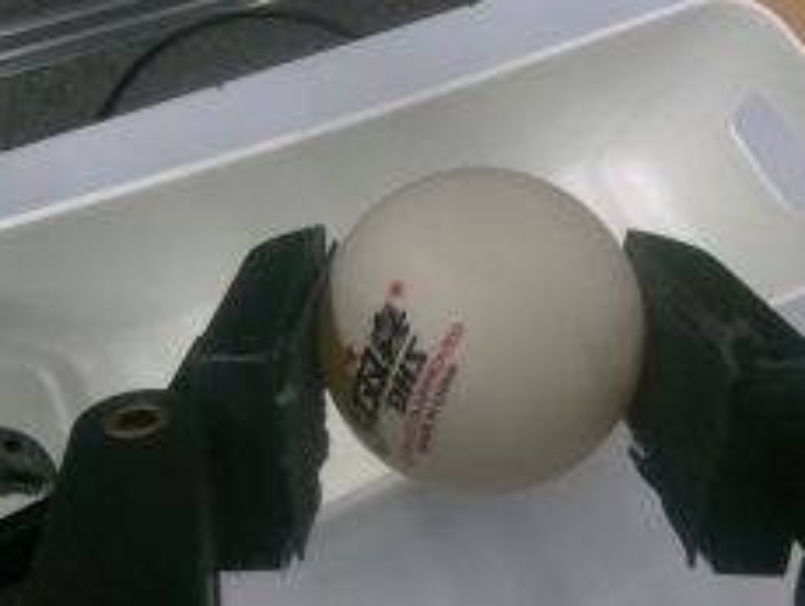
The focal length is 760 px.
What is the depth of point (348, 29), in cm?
118.8
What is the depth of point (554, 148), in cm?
30.3
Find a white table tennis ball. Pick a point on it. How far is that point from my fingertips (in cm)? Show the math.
Where the fingertips would meet: at (457, 295), depth ≈ 11.2 cm
White table tennis ball: at (484, 317), depth ≈ 8.2 cm
Forward = object depth − fingertip depth = 8.2 − 11.2 = -3.0 cm
Right of the fingertips ≈ 0.0 cm
Down from the fingertips ≈ 0.1 cm
Distance = √(forward² + right² + down²) = √((-3.0)² + 0.0² + 0.1²) = 3.0 cm
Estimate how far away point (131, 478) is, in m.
0.063
